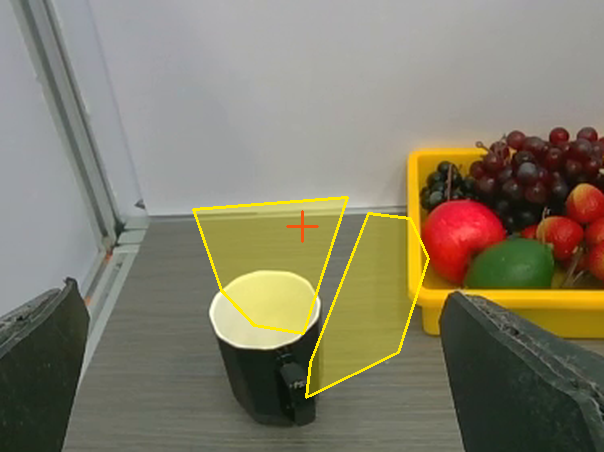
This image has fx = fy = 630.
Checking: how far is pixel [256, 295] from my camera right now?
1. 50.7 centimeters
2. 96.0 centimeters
1
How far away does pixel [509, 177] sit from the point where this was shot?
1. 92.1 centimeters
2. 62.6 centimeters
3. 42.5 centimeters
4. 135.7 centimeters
2
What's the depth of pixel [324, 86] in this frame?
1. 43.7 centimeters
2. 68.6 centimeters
2
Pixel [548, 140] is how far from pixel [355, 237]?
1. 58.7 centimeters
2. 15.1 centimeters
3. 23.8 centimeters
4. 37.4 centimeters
3
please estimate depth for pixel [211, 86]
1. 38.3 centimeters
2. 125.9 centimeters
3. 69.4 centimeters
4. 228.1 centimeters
3
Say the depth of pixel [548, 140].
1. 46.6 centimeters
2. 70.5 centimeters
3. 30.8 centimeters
2
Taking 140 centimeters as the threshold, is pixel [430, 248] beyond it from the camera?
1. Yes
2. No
2
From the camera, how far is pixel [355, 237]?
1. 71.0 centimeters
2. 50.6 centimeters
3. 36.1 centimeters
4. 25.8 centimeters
1
